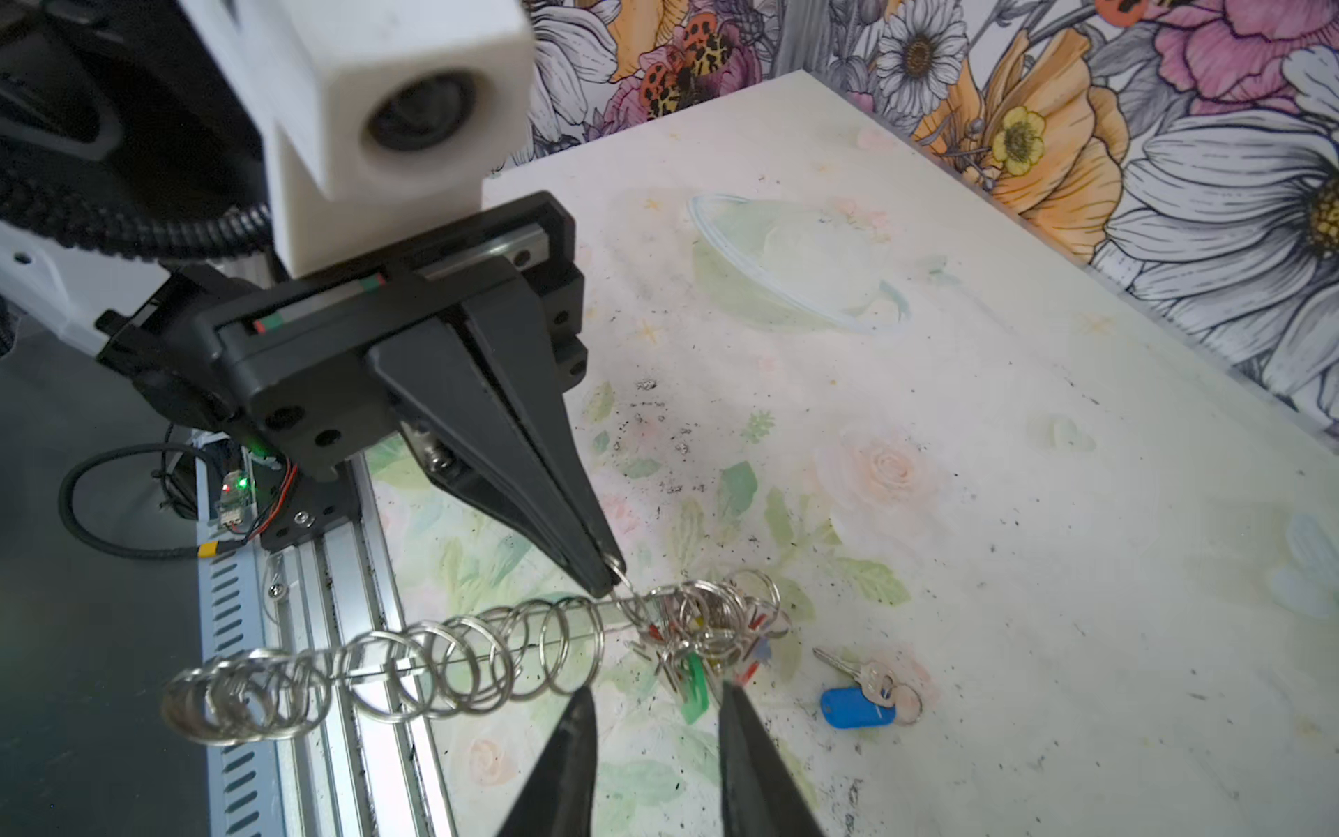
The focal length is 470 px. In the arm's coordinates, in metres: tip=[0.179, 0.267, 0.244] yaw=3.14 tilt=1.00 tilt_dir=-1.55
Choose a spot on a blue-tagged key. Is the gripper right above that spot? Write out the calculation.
Blue-tagged key: pixel (848, 710)
Where the gripper would land: (664, 730)
Error right in the image ≈ 0.117 m
Error up in the image ≈ 0.009 m
Image right, in the arm's axes = (cos(yaw), sin(yaw)) = (cos(3.14), sin(3.14)) = (-1.000, 0.002)
Image up, in the arm's axes = (-sin(yaw), cos(yaw)) = (-0.002, -1.000)
Move = error right × image right + error up × image up = 0.117 × (-1.000, 0.002) + 0.009 × (-0.002, -1.000) = (-0.117, -0.009) m
Goal = tip + move = (0.179, 0.267) + (-0.117, -0.009) = (0.062, 0.258) m
Distance to move = √((-0.117)² + (-0.009)²) = 0.117 m
Lined up (within 0.02 m)? 0.117 ≥ 0.02, so no
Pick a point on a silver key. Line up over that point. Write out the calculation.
Silver key: pixel (876, 678)
Where the gripper would land: (664, 730)
Error right in the image ≈ 0.140 m
Error up in the image ≈ 0.026 m
Image right, in the arm's axes = (cos(yaw), sin(yaw)) = (cos(3.14), sin(3.14)) = (-1.000, 0.002)
Image up, in the arm's axes = (-sin(yaw), cos(yaw)) = (-0.002, -1.000)
Move = error right × image right + error up × image up = 0.140 × (-1.000, 0.002) + 0.026 × (-0.002, -1.000) = (-0.140, -0.026) m
Goal = tip + move = (0.179, 0.267) + (-0.140, -0.026) = (0.039, 0.241) m
Distance to move = √((-0.140)² + (-0.026)²) = 0.142 m
Lined up to begin with (within 0.02 m)? 0.142 ≥ 0.02, so no
